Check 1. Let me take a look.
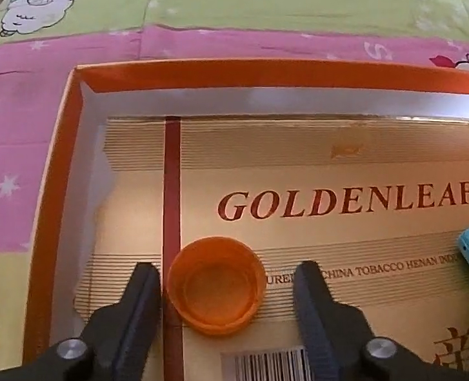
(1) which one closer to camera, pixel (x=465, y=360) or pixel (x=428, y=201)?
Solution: pixel (x=465, y=360)
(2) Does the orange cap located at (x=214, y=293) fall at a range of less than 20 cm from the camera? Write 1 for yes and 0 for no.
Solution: 1
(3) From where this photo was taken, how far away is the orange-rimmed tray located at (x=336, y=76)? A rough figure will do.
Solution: roughly 15 cm
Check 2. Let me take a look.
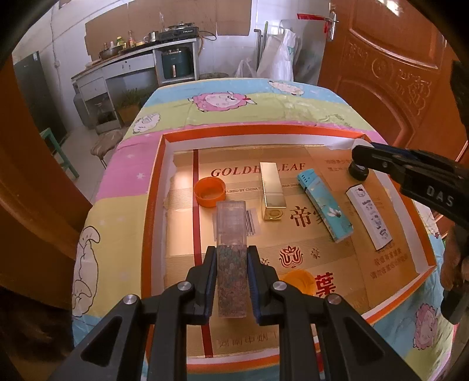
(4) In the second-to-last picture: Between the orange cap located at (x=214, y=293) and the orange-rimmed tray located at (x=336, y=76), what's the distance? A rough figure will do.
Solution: roughly 10 cm
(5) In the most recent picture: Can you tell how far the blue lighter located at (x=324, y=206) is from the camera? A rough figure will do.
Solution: roughly 16 cm
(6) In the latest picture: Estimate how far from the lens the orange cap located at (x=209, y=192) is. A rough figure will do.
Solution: roughly 18 cm
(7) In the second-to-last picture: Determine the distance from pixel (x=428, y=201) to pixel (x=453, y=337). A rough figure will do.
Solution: roughly 6 cm
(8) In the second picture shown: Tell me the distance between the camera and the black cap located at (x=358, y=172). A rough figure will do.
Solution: roughly 19 cm
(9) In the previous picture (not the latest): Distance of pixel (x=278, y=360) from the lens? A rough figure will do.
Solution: roughly 12 cm
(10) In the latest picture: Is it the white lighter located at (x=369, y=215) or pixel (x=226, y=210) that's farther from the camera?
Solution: the white lighter located at (x=369, y=215)
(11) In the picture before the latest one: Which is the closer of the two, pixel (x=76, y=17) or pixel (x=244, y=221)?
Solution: pixel (x=244, y=221)
